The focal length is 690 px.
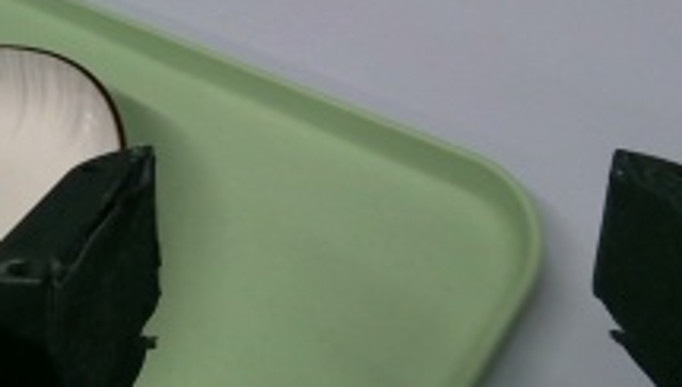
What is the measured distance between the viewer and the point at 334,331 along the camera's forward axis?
20.2 cm

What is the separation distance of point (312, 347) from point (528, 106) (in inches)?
4.42

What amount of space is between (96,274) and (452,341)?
0.136m

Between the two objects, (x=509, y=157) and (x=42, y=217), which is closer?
(x=42, y=217)

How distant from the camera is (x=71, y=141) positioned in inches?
9.88

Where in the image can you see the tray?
(321, 268)

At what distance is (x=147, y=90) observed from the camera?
0.280 metres

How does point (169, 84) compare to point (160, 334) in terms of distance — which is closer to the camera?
point (160, 334)

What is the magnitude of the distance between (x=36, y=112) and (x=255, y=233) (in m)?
0.106

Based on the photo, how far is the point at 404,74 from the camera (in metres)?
0.263

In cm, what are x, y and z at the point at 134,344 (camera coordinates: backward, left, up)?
(-8.6, 2.6, -1.9)

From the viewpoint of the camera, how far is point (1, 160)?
0.264 m

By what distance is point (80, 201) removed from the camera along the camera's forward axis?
0.263 ft

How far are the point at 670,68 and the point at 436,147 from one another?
90mm

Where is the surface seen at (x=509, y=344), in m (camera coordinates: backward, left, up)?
(-0.193, -0.045, -0.041)

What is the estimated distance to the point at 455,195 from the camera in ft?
0.722

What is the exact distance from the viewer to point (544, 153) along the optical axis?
228 mm

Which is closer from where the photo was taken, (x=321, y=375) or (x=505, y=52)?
(x=321, y=375)
